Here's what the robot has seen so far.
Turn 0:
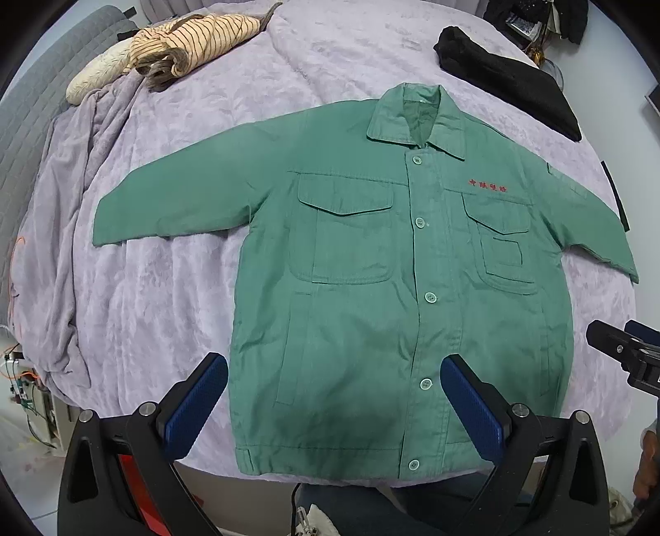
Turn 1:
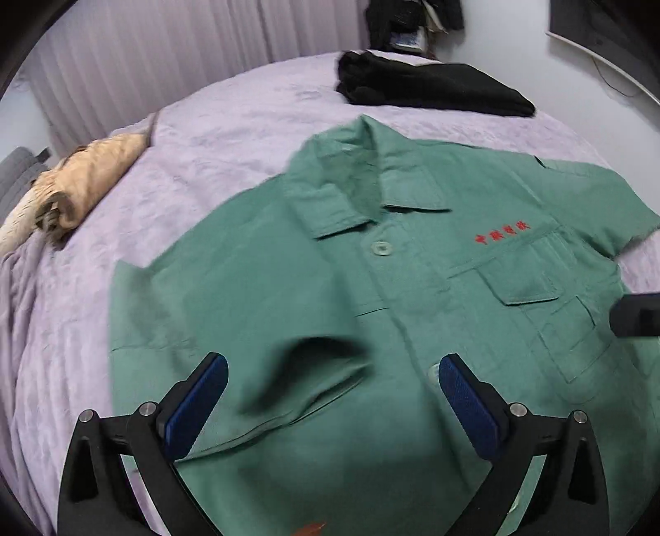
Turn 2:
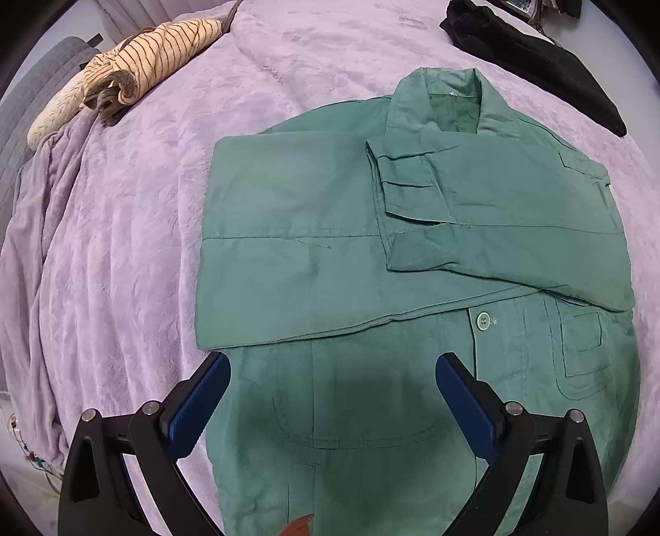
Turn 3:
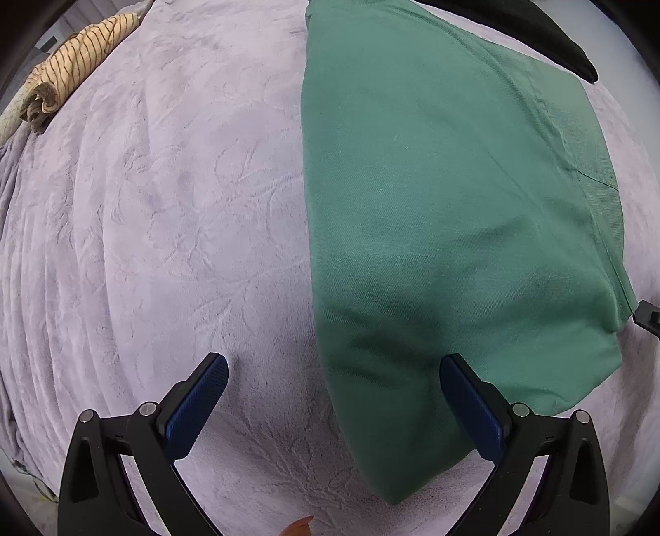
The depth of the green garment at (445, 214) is 0.107m.
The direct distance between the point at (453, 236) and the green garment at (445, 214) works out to 0.011m.
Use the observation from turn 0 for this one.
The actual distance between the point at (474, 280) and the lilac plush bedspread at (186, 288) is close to 0.414m.
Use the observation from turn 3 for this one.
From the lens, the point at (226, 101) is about 0.163m away.
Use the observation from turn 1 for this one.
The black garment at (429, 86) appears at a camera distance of 0.334m.
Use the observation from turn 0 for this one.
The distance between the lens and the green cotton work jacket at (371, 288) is 0.308m.
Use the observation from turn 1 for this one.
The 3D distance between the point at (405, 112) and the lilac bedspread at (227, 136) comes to 0.324m.
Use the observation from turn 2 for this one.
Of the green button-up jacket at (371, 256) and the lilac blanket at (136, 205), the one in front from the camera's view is the green button-up jacket.
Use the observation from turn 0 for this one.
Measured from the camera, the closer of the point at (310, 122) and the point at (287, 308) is the point at (287, 308).
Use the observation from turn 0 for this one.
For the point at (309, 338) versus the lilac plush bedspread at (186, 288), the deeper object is the lilac plush bedspread at (186, 288).
